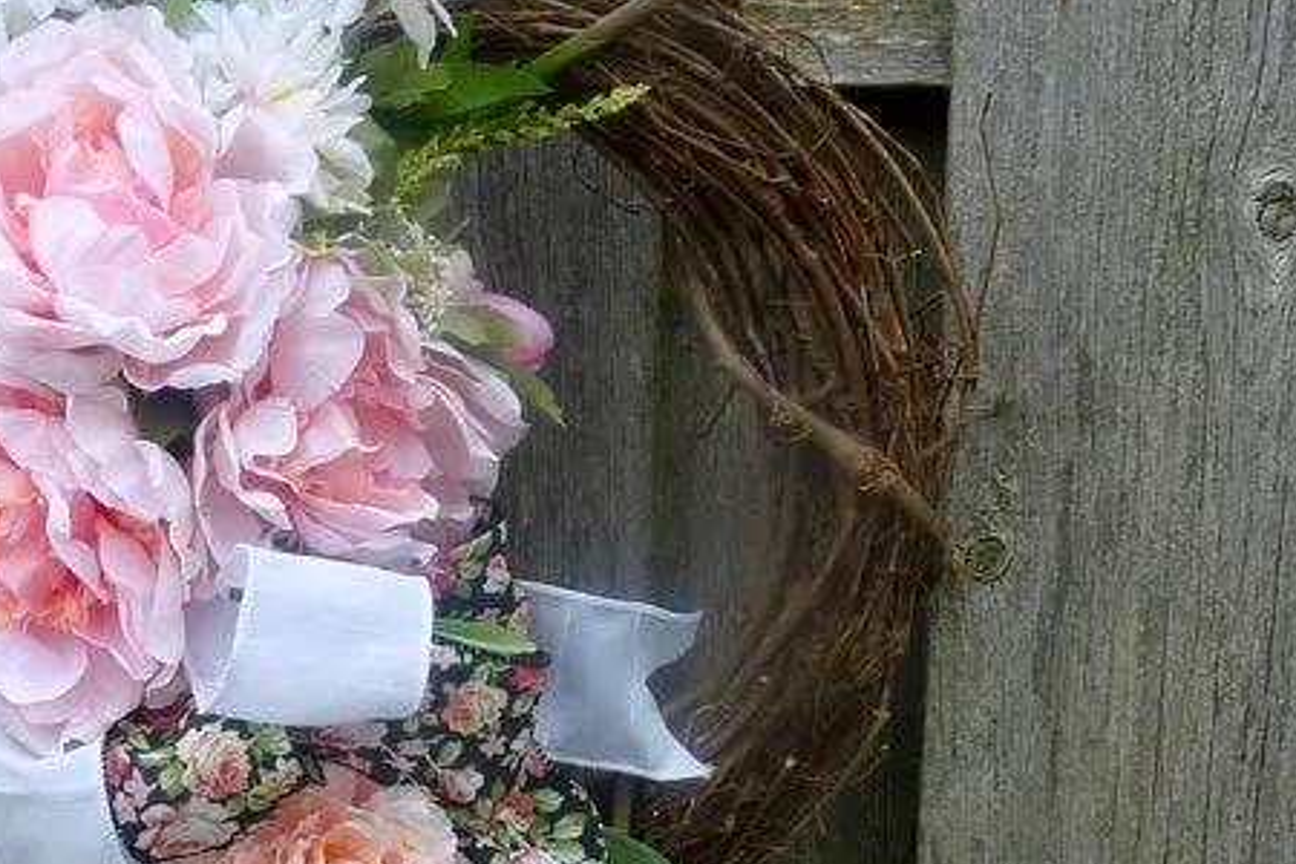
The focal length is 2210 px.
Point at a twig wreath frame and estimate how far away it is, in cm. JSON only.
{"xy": [802, 349], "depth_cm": 57.9}
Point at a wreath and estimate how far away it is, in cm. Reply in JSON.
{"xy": [257, 447], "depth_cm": 49.6}
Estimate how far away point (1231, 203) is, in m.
0.61
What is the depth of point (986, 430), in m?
0.62
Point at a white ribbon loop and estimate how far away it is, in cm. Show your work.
Position in the image: (309, 640)
Edges: (188, 640), (427, 643)
Apparent size = sqrt((427 - 188)**2 + (643 - 640)**2) = 239 px
True size ~ 5.3 cm
Depth = focal length * true size / apparent size = 2210 * 5.3 / 239 = 49.0 cm
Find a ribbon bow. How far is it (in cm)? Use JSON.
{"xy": [174, 822], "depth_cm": 50.3}
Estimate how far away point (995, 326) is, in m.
0.62
